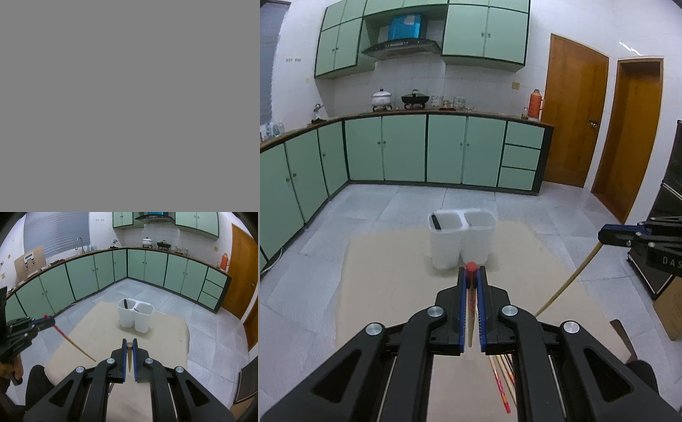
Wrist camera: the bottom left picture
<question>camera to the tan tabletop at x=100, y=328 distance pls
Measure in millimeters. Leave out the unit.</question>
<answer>488</answer>
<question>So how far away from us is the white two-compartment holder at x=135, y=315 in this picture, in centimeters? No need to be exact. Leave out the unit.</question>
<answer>41</answer>
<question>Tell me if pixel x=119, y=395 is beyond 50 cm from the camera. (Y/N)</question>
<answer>N</answer>
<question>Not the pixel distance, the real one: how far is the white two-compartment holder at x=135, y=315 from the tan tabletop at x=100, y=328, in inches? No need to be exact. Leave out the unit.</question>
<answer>8</answer>
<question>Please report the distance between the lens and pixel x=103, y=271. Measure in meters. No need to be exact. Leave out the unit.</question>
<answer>1.67</answer>
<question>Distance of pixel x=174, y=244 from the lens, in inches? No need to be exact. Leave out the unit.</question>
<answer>61</answer>
